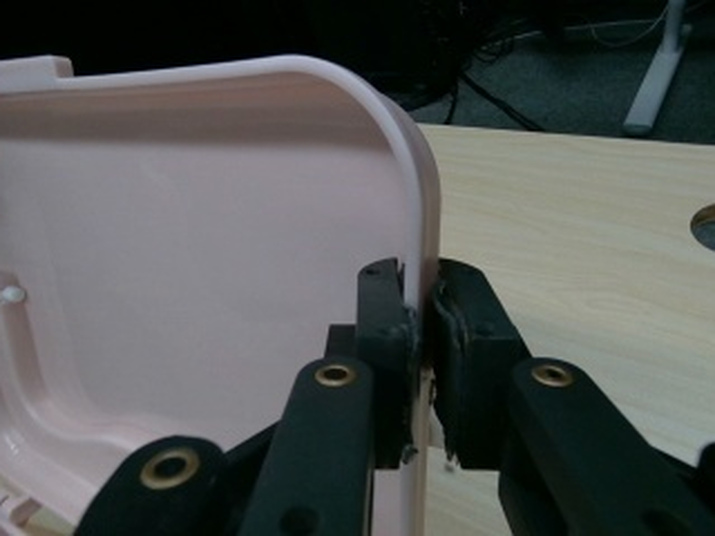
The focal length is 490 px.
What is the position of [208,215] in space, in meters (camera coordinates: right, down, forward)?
(-0.049, -0.017, 0.163)

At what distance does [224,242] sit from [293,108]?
0.060 meters

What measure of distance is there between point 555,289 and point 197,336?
9.78 inches

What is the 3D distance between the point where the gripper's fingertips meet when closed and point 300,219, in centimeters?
4.4

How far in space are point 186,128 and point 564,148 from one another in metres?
0.359

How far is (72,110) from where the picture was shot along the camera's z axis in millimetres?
173

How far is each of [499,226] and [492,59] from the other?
61.47 inches

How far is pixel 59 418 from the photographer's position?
235 millimetres

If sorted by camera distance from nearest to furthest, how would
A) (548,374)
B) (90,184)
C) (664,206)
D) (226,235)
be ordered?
(548,374) → (226,235) → (90,184) → (664,206)

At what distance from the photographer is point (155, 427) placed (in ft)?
0.682

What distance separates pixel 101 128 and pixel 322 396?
15.0 centimetres

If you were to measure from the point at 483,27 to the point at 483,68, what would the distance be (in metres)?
0.199

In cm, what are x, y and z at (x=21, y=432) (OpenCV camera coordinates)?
(-16.0, 7.9, 23.6)

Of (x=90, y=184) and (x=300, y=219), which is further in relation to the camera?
(x=90, y=184)

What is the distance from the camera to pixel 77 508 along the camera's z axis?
0.679 ft

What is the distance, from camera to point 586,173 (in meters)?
0.391

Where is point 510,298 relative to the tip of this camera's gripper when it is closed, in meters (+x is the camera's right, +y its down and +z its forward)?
(0.095, 0.015, 0.227)

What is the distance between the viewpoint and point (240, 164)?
5.74 inches

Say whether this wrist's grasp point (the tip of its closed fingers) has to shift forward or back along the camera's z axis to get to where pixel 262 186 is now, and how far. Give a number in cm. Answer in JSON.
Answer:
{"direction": "forward", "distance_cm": 3.2}

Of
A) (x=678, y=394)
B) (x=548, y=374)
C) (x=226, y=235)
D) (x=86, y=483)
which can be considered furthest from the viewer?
(x=678, y=394)

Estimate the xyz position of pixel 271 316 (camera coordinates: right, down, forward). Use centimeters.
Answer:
(-2.8, 1.6, 16.2)

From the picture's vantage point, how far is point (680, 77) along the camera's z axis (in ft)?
4.439

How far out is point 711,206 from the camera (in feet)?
1.096

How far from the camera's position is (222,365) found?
6.92 inches

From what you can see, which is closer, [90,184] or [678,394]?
[90,184]

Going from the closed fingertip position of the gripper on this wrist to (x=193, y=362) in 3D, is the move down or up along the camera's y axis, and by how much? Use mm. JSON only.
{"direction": "down", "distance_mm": 29}

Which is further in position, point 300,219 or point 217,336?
point 217,336
